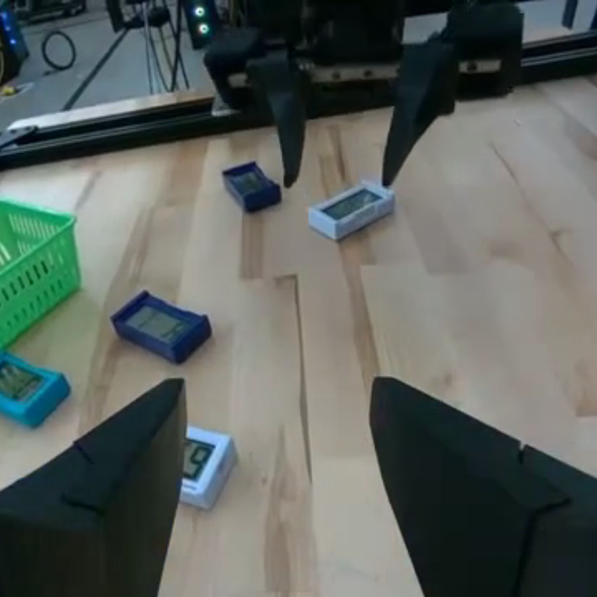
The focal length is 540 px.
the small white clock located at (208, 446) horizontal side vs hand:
Left
